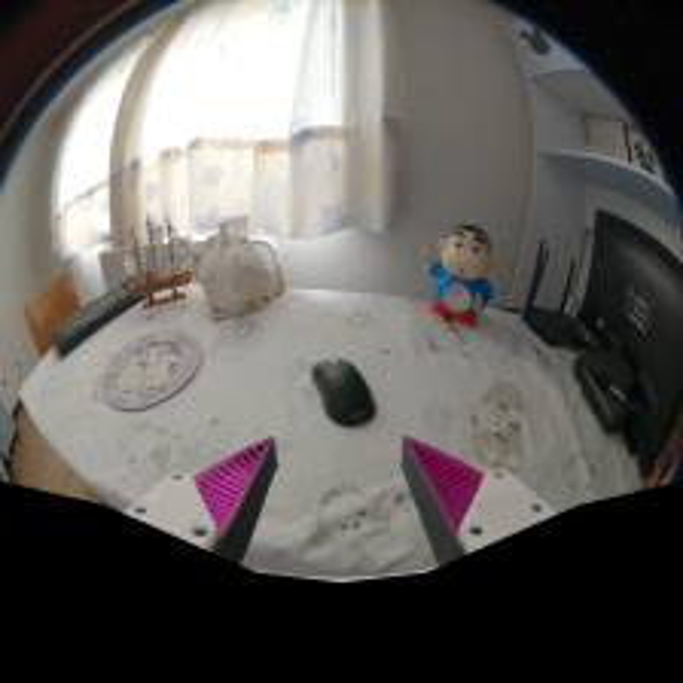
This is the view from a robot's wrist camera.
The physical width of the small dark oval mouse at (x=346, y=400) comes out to 5.9 centimetres.
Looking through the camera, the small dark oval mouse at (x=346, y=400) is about 34.8 centimetres away.
